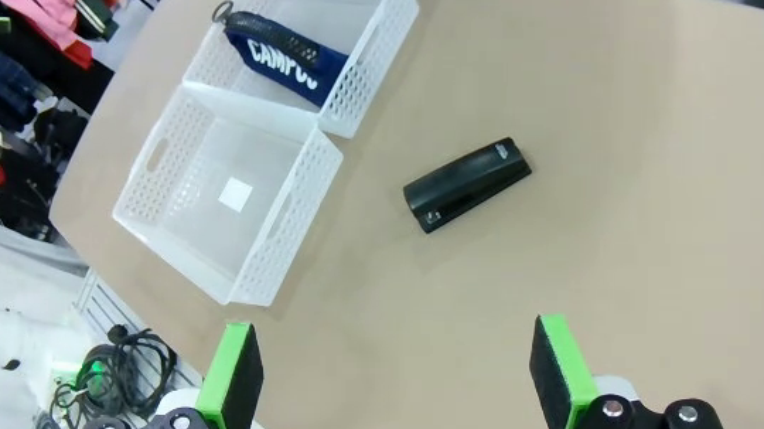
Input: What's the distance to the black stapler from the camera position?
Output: 458mm
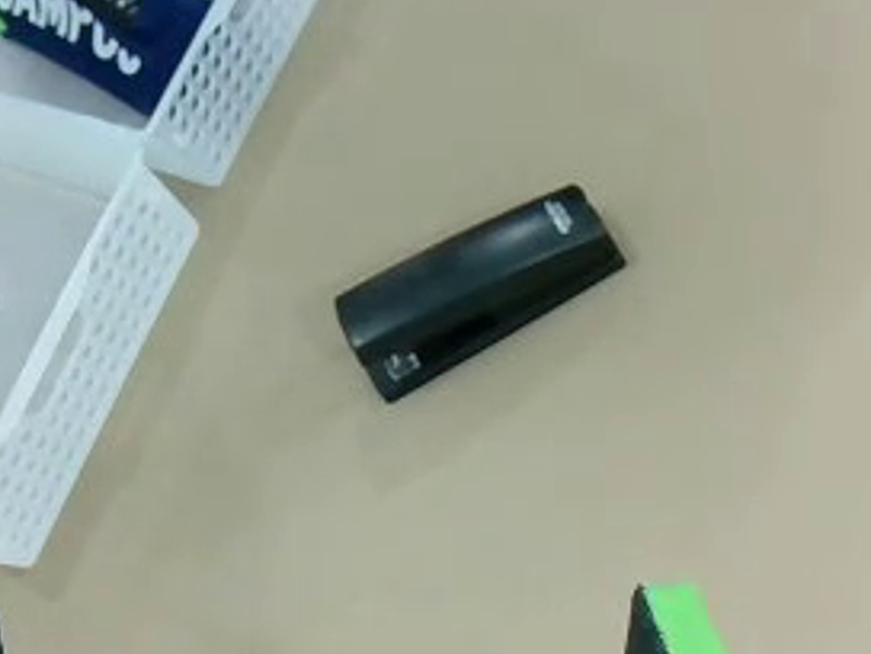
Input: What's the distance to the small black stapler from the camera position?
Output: 457mm
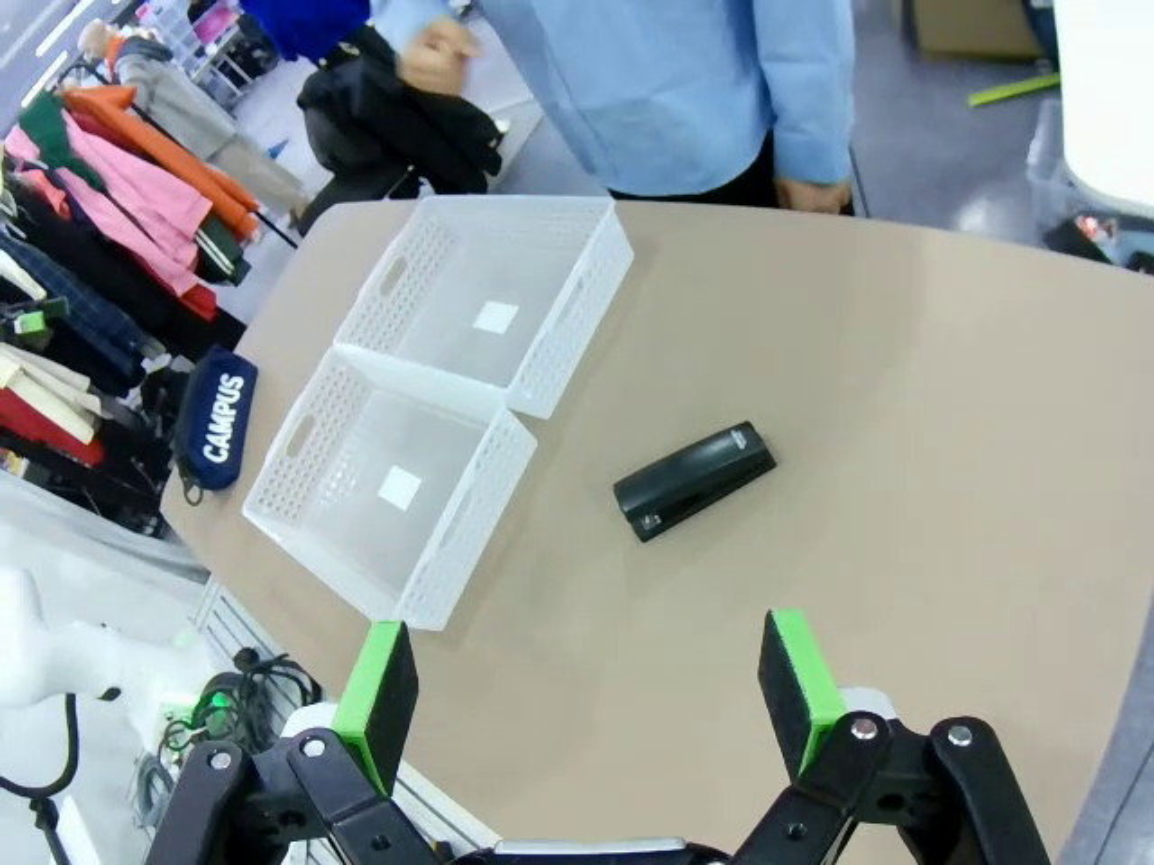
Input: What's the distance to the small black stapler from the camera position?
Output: 459mm
